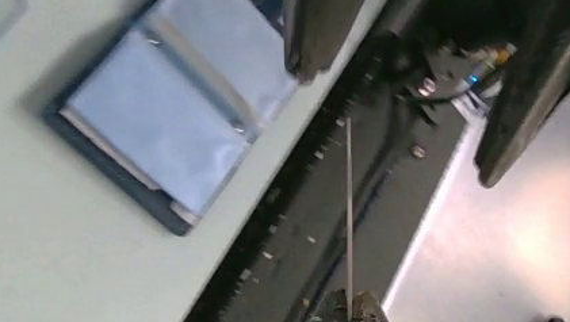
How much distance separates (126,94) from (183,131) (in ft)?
0.125

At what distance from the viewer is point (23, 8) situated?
0.323 m

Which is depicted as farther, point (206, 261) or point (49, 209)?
point (206, 261)

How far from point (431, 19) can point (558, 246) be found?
12.25 inches

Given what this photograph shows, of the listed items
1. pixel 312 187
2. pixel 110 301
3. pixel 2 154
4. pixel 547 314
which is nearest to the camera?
pixel 2 154

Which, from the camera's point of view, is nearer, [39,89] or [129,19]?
[39,89]

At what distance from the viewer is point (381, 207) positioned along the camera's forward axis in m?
0.459

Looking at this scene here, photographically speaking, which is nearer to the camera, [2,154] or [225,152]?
[2,154]

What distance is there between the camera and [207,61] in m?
0.368

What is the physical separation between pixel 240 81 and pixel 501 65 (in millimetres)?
283

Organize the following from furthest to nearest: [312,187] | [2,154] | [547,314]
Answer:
[547,314] > [312,187] > [2,154]

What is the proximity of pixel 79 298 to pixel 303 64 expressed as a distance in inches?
9.29

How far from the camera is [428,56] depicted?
1.607ft

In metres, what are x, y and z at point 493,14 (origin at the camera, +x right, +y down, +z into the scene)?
(0.169, -0.119, 0.468)

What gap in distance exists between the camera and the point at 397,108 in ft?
1.565

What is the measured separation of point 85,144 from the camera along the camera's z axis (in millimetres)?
326

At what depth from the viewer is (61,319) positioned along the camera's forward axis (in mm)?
317

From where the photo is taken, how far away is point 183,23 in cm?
36.1

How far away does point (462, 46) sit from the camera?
501 millimetres

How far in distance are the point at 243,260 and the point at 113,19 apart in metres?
0.162

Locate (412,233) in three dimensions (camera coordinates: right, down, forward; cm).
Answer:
(10.7, 6.1, 47.8)

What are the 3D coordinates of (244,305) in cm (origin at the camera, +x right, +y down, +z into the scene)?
(-2.6, 9.5, 38.1)

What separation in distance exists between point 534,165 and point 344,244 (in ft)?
0.930
